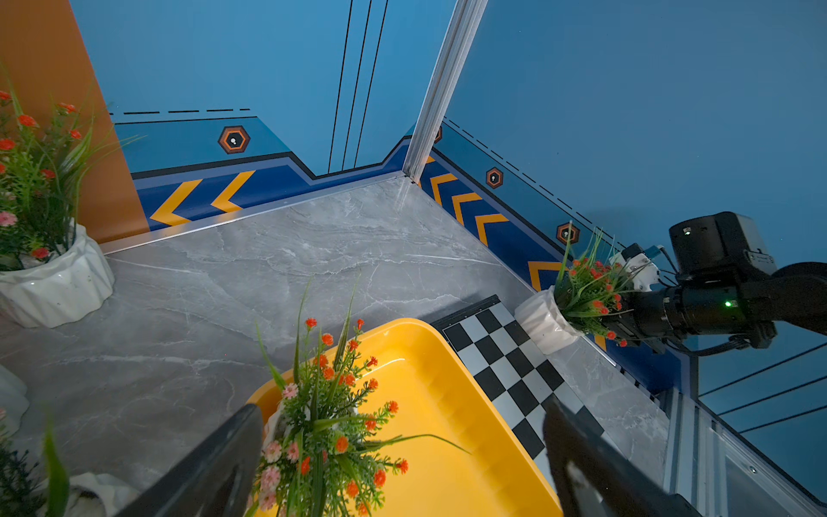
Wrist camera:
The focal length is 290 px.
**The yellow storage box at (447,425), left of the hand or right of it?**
Right.

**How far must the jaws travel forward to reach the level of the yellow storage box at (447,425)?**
Roughly 17.6 cm.

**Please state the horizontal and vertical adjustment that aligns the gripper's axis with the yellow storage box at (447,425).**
Right by 5.5 cm, down by 26.4 cm.

